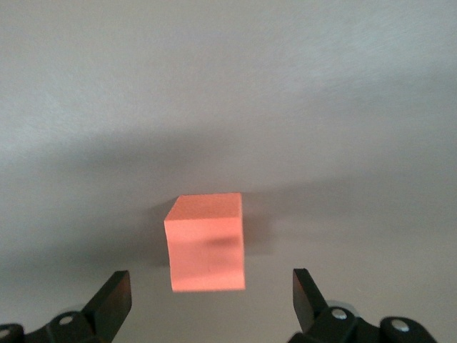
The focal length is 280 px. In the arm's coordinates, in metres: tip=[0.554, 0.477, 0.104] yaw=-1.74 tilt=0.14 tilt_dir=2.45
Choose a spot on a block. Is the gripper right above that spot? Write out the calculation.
Block: pixel (206, 242)
Spot straight below the gripper: (217, 246)
Gap right in the image ≈ -0.008 m
Gap up in the image ≈ 0.003 m
Image right, in the arm's axes = (cos(yaw), sin(yaw)) = (cos(-1.74), sin(-1.74)) = (-0.168, -0.986)
Image up, in the arm's axes = (-sin(yaw), cos(yaw)) = (0.986, -0.168)
Move = gap right × image right + gap up × image up = -0.008 × (-0.168, -0.986) + 0.003 × (0.986, -0.168) = (0.004, 0.007) m
Target = tip + move = (0.554, 0.477) + (0.004, 0.007) = (0.558, 0.484) m
Length of the move = √(0.004² + 0.007²) = 0.008 m
Lined up (within 0.02 m)? 0.008 < 0.02, so yes
